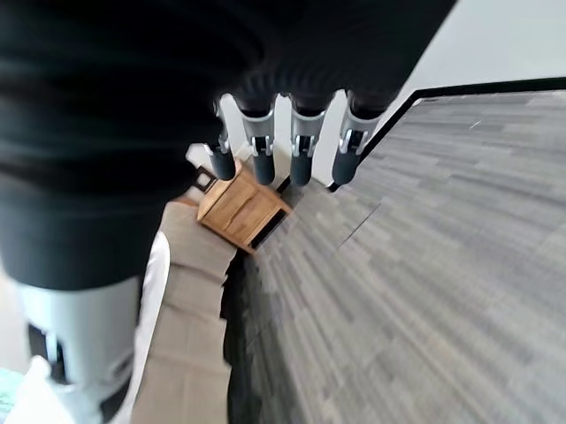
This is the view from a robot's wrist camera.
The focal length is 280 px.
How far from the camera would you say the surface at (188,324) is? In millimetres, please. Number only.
888
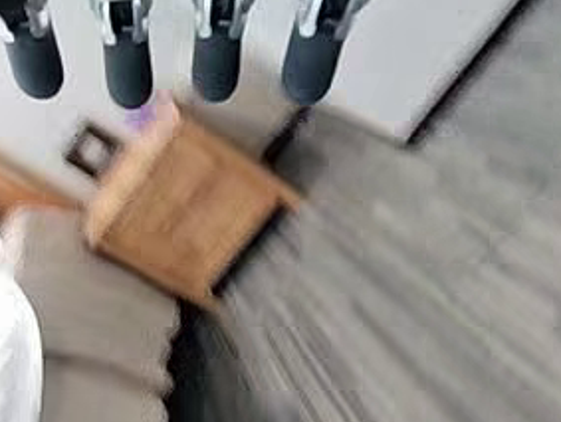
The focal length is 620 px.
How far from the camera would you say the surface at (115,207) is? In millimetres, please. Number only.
1495
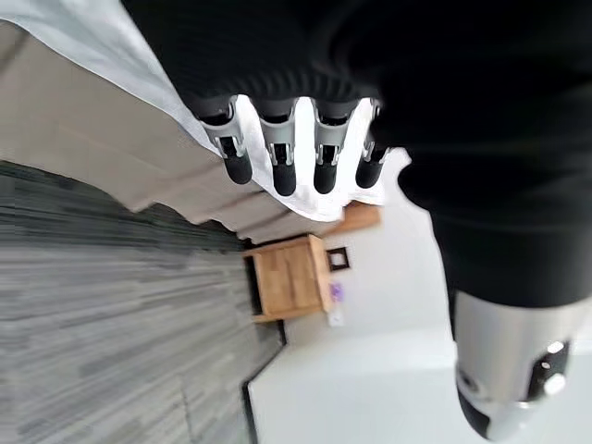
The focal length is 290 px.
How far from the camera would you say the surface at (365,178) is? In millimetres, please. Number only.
186
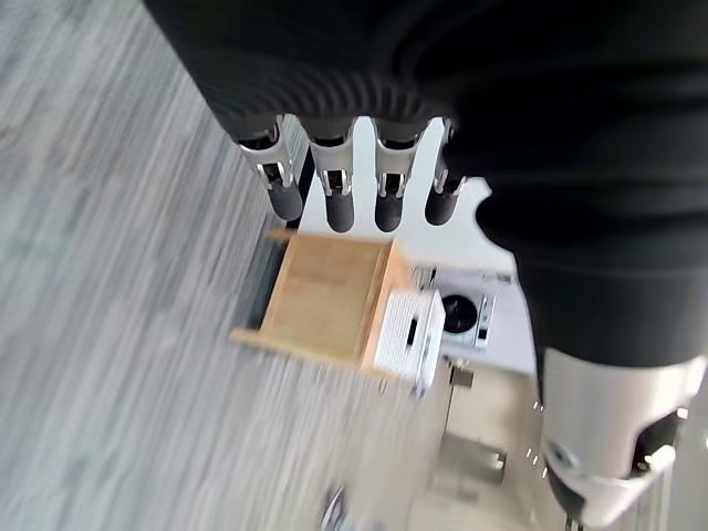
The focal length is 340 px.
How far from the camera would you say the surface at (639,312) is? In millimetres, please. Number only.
68
